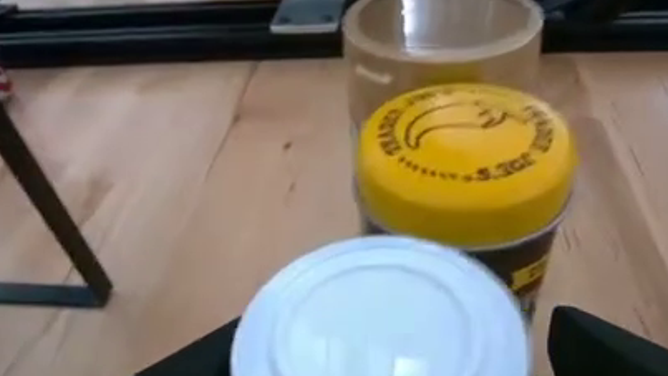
Q1. From the camera's view, is the gripper positioned to the right of the yellow-lidded jar located at [466, 146]? Answer yes or no.
A1. no

Q2. Hey, if I want the gripper to line up with the yellow-lidded jar located at [466, 146], should it head down or up in the picture?
A2. up

Q3. To get to the yellow-lidded jar located at [466, 146], what vertical direction in the photo does the white-lidded jar located at [382, 365] need to move in?
A3. up

Q4. With the camera as the reference point, is the yellow-lidded jar located at [466, 146] farther or closer than the white-lidded jar located at [382, 365]?
A4. farther

